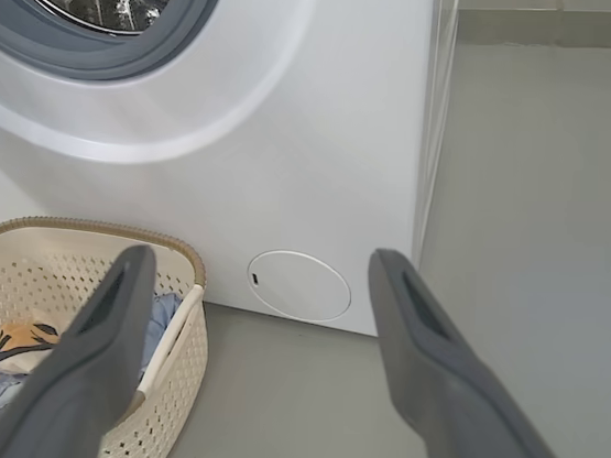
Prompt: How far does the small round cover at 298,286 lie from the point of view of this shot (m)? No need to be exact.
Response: That's 0.54 m.

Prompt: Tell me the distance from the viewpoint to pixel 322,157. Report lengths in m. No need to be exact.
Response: Somewhere near 0.42 m.

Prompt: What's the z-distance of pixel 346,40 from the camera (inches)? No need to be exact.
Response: Pixel 346,40 sits about 14 in away.

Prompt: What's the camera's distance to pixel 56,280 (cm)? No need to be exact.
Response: It's roughly 60 cm from the lens.

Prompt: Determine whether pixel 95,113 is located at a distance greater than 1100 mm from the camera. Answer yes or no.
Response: No.

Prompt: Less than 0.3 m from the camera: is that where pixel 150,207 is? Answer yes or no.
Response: No.

